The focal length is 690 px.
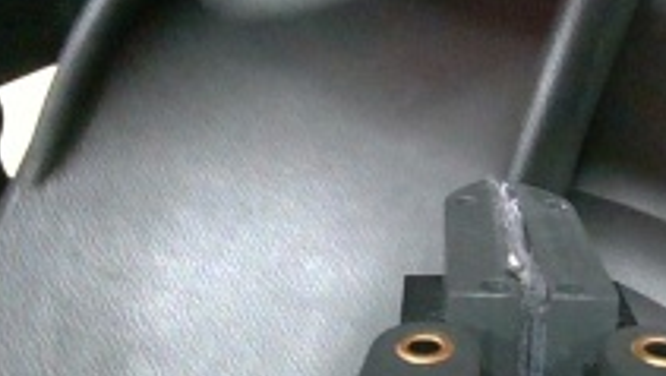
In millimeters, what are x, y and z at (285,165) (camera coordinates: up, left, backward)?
(5, 10, -154)

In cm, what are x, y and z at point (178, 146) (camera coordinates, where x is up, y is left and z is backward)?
(0.9, 3.3, -15.6)

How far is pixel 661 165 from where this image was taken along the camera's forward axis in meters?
0.150

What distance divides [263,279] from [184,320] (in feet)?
0.055

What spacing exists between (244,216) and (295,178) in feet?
0.044

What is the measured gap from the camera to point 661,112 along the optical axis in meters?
0.157

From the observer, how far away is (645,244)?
0.142 m

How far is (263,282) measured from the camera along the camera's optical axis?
0.141 metres

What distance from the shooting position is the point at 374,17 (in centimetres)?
16.6

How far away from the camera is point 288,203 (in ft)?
0.490

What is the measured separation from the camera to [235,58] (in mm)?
165

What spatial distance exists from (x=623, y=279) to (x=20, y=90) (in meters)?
0.467

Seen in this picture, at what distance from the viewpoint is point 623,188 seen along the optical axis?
0.150 m

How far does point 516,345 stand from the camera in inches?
3.06

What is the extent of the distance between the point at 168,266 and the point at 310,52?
0.059 meters

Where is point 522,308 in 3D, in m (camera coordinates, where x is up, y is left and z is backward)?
(-0.014, -0.022, -0.076)

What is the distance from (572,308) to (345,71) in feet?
0.327

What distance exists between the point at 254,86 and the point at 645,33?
0.327 ft
